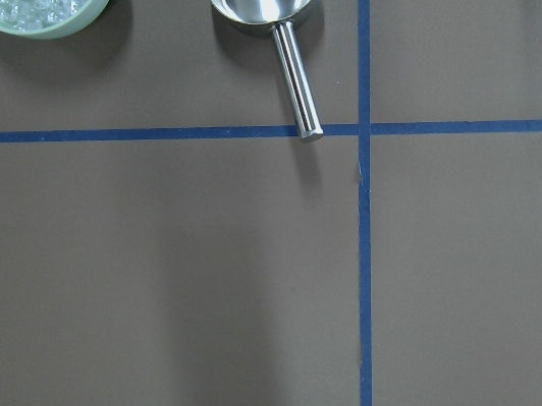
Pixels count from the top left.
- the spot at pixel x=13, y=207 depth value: 43.1 cm
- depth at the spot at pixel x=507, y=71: 39.7 cm
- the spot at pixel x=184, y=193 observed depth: 41.8 cm
